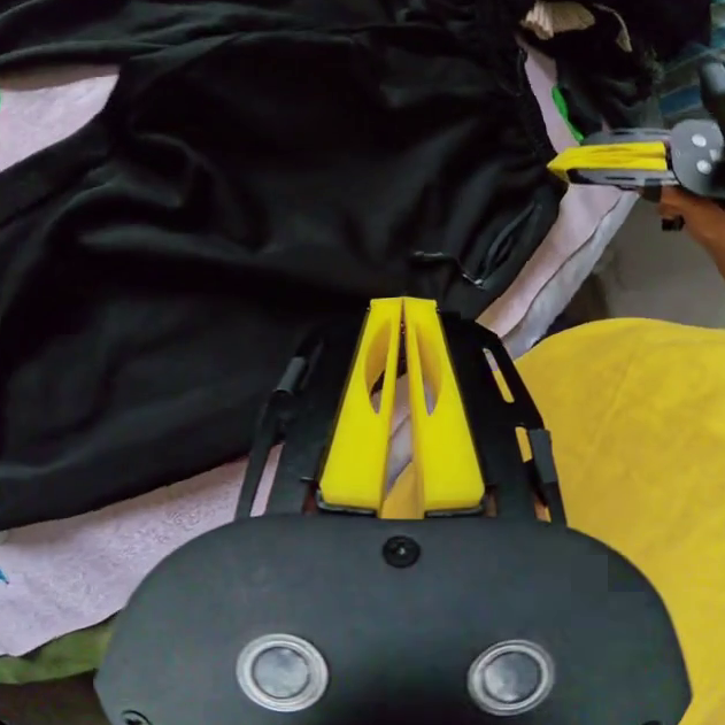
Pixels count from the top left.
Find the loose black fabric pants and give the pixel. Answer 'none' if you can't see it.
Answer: x=215, y=207
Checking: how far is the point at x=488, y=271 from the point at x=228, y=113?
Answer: Around 0.271 metres, point to point.
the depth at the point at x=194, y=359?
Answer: 0.213 metres or so.
